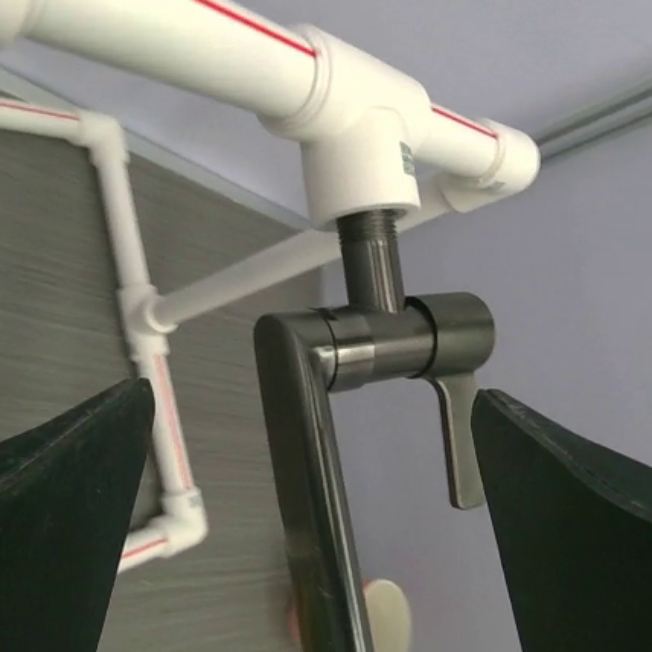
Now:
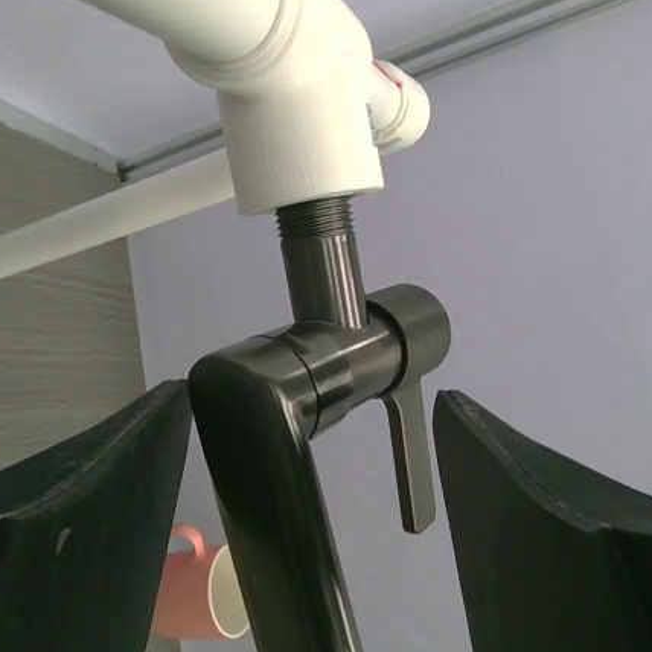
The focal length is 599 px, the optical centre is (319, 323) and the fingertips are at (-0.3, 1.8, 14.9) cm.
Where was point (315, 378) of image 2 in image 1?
[337, 340]
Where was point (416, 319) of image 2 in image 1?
[462, 319]
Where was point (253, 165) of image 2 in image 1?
[314, 188]
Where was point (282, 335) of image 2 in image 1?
[323, 311]
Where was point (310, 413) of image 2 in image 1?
[326, 367]
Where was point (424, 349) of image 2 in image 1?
[457, 341]
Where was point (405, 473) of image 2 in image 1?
[450, 451]
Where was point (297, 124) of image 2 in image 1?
[341, 157]
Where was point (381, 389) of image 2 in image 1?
[415, 367]
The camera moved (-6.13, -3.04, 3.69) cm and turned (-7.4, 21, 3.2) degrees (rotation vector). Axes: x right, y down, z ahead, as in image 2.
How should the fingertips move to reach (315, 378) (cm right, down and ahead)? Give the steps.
Match in image 1: (337, 340)
Lens distortion: small
Corrected for the turn = (337, 340) rotated by (7.4, -21, -3.2) degrees = (108, 266)
Shift in x = 108 - 315 = -207 px
Pixels from centre = 108 - 319 = -211 px
Depth = (focal length × move right - pixels from centre × move ahead) / shift = (599 × (-6.13) - (-211) × 3.69) / (-207) = (-3671.87 - (-778.59)) / (-207) = -2893.28 / (-207) = 14.0 cm
Right of the camera = (x - centre x) × depth / focal length = (315 - 319) × 14.0 / 599 = -0.1 cm
Down from the camera = (y - centre y) × depth / focal length = (378 - 323) × 14.0 / 599 = 1.3 cm
From the fingertips = (right, down, depth) - fingertips = (-0.1, 1.3, 14.0) - (-0.3, 1.8, 14.9) = (0.2, -0.5, -0.9) cm
Between the fingers? maybe
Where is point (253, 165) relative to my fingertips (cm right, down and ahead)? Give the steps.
Match in image 1: (314, 188)
Lens distortion: small
Corrected for the turn = (314, 188) rotated by (7.4, -21, -3.2) degrees = (67, 96)
Shift in x = 67 - 253 = -186 px
Pixels from centre = 67 - 319 = -252 px
Depth = (focal length × move right - pixels from centre × move ahead) / shift = (599 × (-6.13) - (-252) × 3.69) / (-186) = (-3671.87 - (-929.88)) / (-186) = -2741.99 / (-186) = 14.7 cm
Right of the camera = (x - centre x) × depth / focal length = (253 - 319) × 14.7 / 599 = -1.6 cm
Down from the camera = (y - centre y) × depth / focal length = (165 - 323) × 14.7 / 599 = -3.9 cm
From the fingertips = (right, down, depth) - fingertips = (-1.6, -3.9, 14.7) - (-0.3, 1.8, 14.9) = (-1.3, -5.7, -0.2) cm
Between the fingers? no
